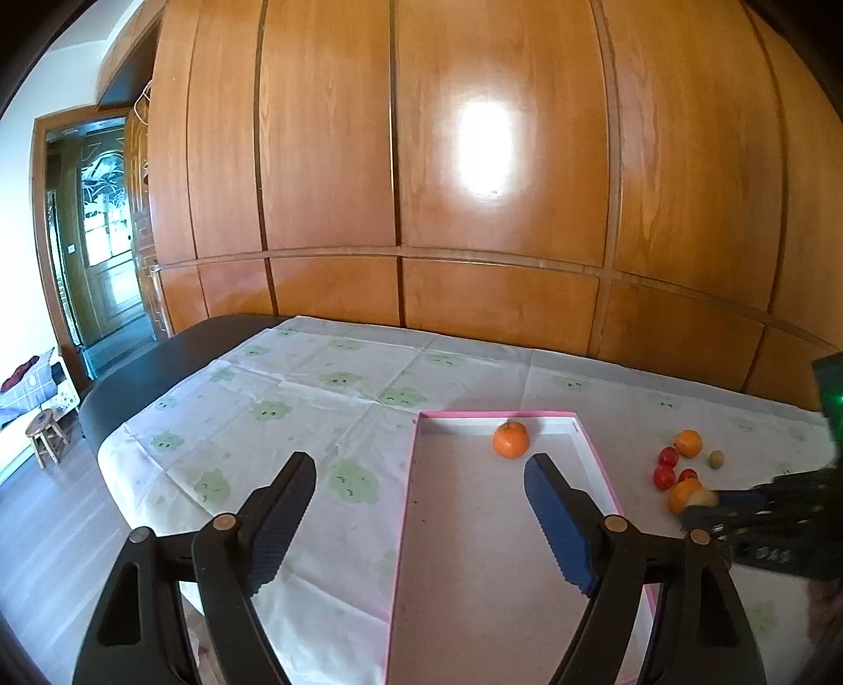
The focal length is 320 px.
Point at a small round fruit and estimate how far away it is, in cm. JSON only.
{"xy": [510, 441], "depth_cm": 31.3}
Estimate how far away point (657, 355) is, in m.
0.482
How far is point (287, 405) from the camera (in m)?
0.429
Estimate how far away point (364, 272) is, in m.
0.644
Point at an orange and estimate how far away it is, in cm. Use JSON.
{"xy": [680, 493], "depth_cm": 22.8}
